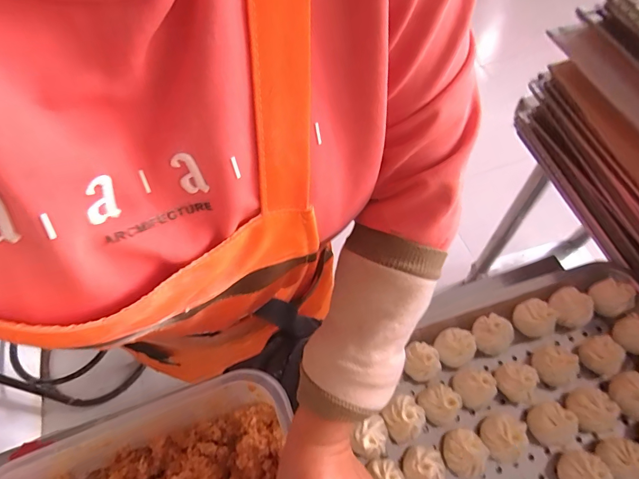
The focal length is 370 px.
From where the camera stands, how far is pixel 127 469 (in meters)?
0.36

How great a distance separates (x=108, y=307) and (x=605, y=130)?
20.66 inches

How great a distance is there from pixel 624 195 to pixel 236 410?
1.691 feet

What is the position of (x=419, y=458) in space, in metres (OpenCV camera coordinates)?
(0.090, 0.196, 0.329)

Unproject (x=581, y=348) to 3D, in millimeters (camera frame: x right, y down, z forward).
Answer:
(274, 114, 384)

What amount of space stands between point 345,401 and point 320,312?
1.111 feet

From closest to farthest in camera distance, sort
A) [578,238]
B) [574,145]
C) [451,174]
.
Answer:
1. [451,174]
2. [574,145]
3. [578,238]

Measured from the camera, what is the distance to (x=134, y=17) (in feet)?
0.44

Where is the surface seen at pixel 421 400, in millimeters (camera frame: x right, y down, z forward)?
(101, 160, 365)

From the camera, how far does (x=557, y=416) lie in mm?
337

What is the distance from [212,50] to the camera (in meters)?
0.15

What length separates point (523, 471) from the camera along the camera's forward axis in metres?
0.35

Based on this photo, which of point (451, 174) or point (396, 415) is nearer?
point (451, 174)

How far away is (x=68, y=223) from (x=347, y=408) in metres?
0.21

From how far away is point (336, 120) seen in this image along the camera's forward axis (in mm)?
190

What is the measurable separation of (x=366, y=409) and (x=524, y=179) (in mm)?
720

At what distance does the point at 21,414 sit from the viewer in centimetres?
111.9

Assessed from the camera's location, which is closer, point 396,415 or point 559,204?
point 396,415

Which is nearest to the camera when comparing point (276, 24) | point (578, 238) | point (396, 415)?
point (276, 24)

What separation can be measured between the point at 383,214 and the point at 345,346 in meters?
0.10

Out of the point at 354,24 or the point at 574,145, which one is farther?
the point at 574,145

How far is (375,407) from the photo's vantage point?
0.27m

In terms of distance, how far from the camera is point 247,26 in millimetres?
153
